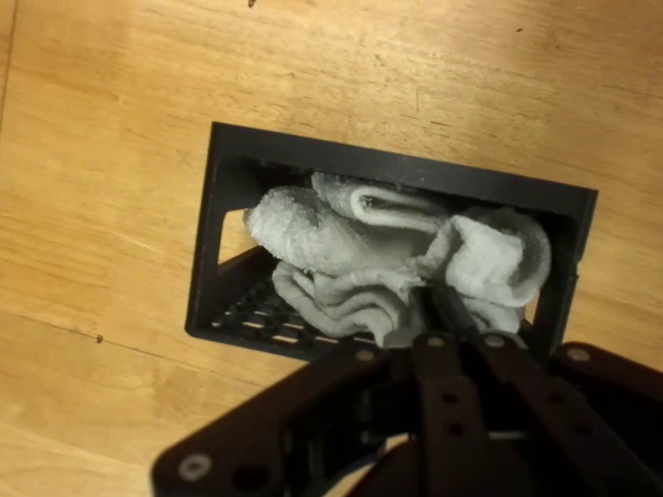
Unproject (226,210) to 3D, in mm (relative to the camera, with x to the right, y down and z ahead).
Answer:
(-41, -15, 198)

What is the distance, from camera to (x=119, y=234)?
0.33 meters

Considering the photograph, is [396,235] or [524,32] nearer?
[396,235]

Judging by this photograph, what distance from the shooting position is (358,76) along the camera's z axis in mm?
298

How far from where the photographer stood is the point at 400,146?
30.0 centimetres

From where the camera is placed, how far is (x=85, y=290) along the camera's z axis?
1.088 feet

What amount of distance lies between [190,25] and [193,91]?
0.125 feet

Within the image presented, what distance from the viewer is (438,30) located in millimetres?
290

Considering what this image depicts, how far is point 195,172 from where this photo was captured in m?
0.32

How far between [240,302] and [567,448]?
0.16 m

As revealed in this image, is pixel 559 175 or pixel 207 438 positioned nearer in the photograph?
pixel 207 438

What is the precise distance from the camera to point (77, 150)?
321 mm

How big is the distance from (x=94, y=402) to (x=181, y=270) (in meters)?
0.11

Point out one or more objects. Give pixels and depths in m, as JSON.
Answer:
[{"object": "cloth", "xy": [376, 257], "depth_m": 0.201}]

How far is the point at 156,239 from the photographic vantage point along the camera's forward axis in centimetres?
32.3

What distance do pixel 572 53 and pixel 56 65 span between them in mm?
306

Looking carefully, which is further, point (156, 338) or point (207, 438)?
point (156, 338)

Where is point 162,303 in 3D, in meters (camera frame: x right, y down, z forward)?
(-0.108, 0.035, 0.328)
